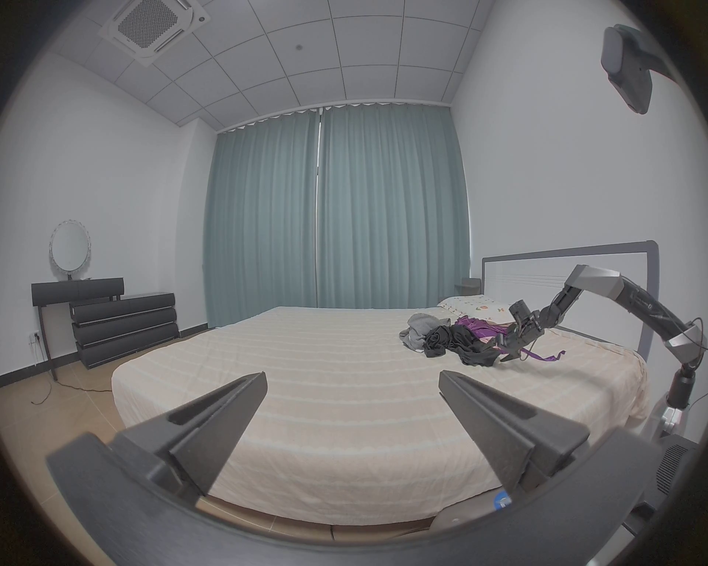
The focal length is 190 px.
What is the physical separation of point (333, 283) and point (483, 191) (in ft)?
5.864

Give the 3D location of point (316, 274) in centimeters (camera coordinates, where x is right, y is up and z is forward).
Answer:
(-40.2, 8.9, 204.0)

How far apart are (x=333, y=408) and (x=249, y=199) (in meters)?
2.458

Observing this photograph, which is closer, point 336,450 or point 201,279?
point 336,450

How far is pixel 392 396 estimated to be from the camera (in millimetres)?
459

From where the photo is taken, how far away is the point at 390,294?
6.541 feet

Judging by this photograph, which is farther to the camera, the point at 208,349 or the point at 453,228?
the point at 453,228

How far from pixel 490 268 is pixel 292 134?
2690 mm

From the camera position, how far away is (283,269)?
2.065 m

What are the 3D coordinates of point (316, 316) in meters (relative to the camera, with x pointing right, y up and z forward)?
(-0.269, -0.249, 1.382)

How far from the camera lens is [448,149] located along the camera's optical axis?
1826 mm

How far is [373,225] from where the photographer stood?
196.0cm

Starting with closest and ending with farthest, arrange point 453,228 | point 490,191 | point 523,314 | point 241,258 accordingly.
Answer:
point 523,314 < point 490,191 < point 453,228 < point 241,258

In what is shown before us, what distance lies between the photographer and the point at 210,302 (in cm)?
220.0

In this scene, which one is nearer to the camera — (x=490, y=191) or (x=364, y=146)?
(x=490, y=191)

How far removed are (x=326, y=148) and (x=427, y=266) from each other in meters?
1.784

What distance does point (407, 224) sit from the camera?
1931 mm

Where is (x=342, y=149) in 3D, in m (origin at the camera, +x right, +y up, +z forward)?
(-0.132, 1.539, 1.931)

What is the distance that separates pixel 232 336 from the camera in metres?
0.881

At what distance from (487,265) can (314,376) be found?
1.695 m

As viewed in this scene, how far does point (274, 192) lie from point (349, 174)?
0.894 meters

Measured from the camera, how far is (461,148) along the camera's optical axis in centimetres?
178.2

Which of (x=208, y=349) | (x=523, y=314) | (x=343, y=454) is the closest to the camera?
(x=343, y=454)
